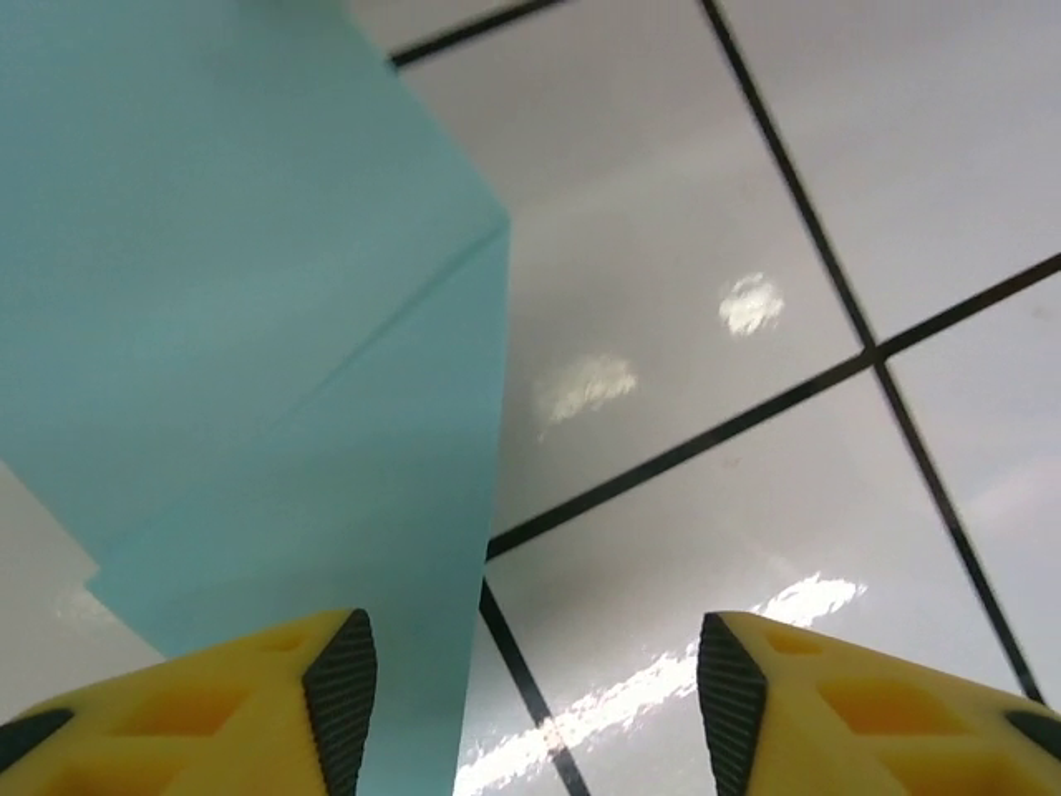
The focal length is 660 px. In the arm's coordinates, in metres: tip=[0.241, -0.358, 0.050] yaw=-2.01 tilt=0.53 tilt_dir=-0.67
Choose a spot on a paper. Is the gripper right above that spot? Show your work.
Paper: at (251, 315)
Where the gripper would land: (508, 578)
Offset right in the image ≈ -0.052 m
Offset up in the image ≈ 0.054 m
Image right, in the arm's axes = (cos(yaw), sin(yaw)) = (cos(-2.01), sin(-2.01)) = (-0.425, -0.905)
Image up, in the arm's axes = (-sin(yaw), cos(yaw)) = (0.905, -0.425)
Move = offset right × image right + offset up × image up = -0.052 × (-0.425, -0.905) + 0.054 × (0.905, -0.425) = (0.071, 0.024) m
Goal = tip + move = (0.241, -0.358) + (0.071, 0.024) = (0.312, -0.334) m
Length of the move = √(0.071² + 0.024²) = 0.075 m
Lined up (within 0.02 m)? 0.075 ≥ 0.02, so no
